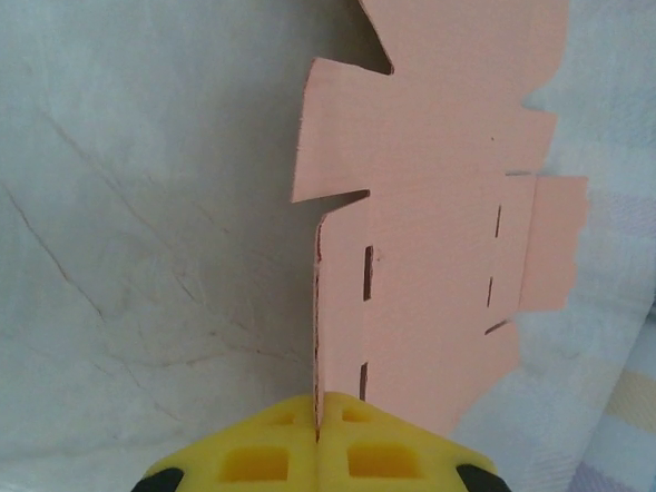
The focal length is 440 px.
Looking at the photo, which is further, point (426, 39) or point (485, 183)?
point (485, 183)

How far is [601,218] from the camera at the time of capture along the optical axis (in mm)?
421

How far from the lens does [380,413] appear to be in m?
0.080

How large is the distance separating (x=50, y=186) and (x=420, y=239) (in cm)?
13.9

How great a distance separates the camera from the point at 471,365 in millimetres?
274

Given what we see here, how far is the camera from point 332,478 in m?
0.059

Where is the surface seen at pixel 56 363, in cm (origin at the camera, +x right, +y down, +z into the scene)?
(-7.4, 3.2, 11.5)

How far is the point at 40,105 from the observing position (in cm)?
10.1

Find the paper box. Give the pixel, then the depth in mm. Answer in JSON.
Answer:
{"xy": [442, 208], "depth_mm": 202}

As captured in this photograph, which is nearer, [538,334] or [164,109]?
[164,109]

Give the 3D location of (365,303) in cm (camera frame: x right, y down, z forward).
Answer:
(1.4, 2.1, 16.2)

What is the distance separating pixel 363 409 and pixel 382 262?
0.091 m

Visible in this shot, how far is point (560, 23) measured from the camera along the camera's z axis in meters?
0.270

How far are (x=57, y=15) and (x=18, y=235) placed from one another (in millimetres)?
53

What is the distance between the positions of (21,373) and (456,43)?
19.4 centimetres

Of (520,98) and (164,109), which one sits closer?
(164,109)

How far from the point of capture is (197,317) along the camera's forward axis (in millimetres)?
143

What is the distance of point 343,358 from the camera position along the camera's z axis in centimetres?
15.3
